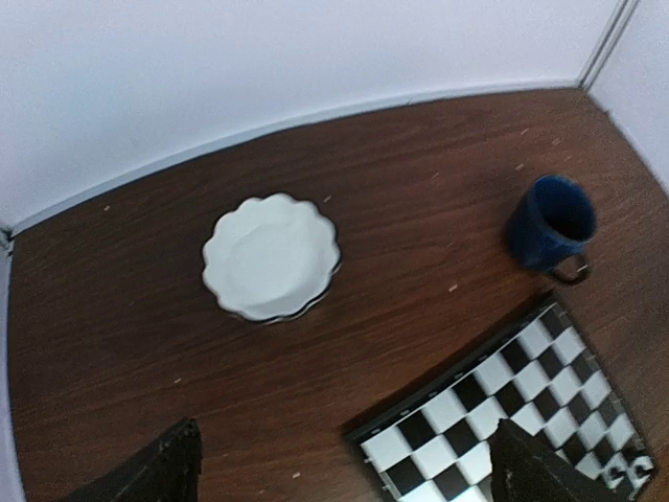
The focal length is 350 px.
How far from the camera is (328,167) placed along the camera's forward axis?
442 mm

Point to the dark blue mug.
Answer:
(552,225)

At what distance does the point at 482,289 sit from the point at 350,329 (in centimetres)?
15.4

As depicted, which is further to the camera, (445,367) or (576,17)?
(576,17)

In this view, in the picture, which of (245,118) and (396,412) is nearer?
(396,412)

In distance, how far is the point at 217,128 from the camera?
0.454m

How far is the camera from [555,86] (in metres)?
0.562

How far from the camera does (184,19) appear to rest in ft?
0.992

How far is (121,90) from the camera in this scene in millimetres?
341

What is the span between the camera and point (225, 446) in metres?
0.298

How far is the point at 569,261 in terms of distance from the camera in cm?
38.9

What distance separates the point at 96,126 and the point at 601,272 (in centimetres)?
69.6

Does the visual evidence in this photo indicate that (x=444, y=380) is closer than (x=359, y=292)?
Yes

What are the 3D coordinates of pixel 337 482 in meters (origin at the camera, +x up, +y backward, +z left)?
(-0.208, -0.287, 0.007)

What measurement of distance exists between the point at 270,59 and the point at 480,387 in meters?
0.448

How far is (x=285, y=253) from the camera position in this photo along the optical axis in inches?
14.94

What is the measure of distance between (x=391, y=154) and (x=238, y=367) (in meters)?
0.325

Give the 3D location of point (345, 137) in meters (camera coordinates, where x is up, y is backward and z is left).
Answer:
(0.171, -0.467, -0.002)
